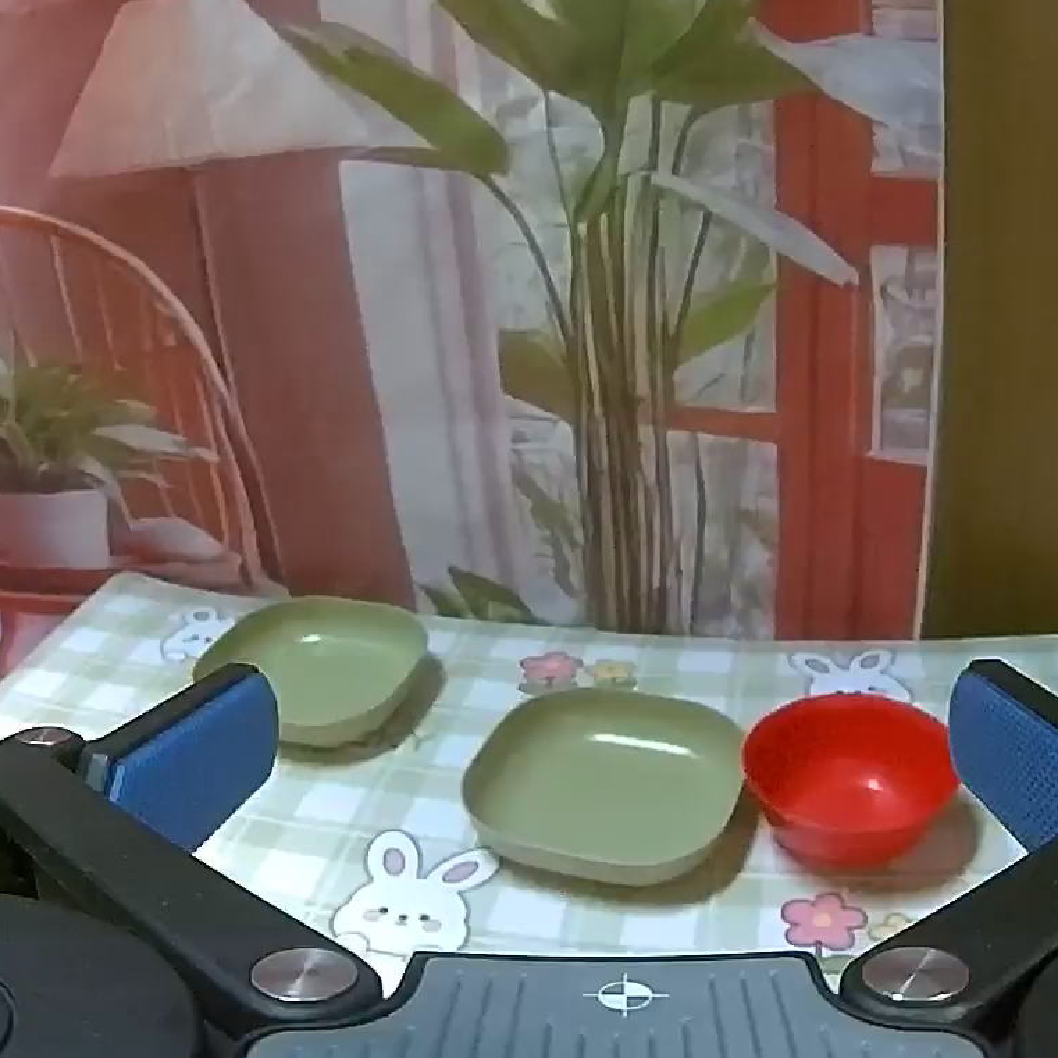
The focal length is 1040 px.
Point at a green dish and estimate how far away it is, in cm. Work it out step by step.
Location: (617, 788)
Opposite edges: (474, 756), (733, 810)
Apparent size = sqrt((733 - 474)^2 + (810 - 756)^2) = 265 px
Actual size: about 14.6 cm
Distance = focal length * actual size / apparent size = 1040 * 14.6 / 265 = 57.3 cm
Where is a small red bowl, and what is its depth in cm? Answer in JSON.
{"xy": [850, 776], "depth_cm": 54.6}
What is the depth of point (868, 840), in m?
0.458
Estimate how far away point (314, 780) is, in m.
0.574
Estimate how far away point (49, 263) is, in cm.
68.7
